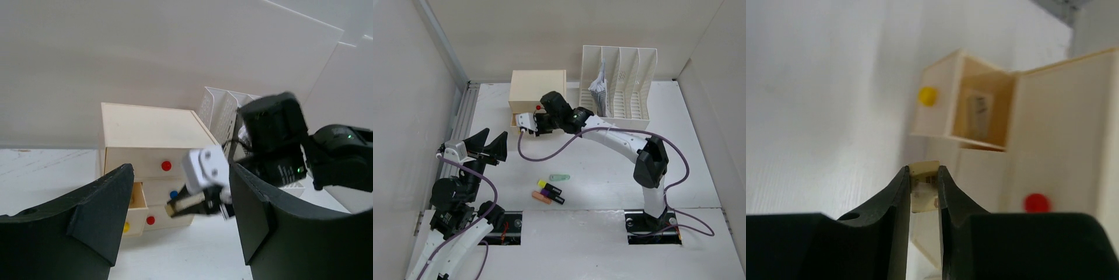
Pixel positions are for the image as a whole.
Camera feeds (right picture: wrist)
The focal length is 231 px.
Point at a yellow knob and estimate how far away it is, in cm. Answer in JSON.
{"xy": [927, 95], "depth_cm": 21.0}
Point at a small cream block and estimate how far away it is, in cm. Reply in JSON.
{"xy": [925, 185], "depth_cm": 13.9}
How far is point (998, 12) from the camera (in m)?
0.414
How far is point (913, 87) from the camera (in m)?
0.338
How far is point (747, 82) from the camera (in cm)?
24.4
